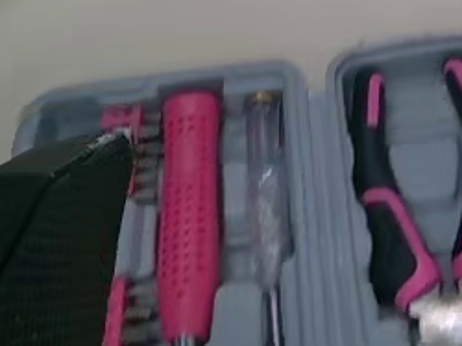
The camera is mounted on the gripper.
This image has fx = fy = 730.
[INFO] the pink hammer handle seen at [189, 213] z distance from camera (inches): 11
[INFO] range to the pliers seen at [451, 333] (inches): 9
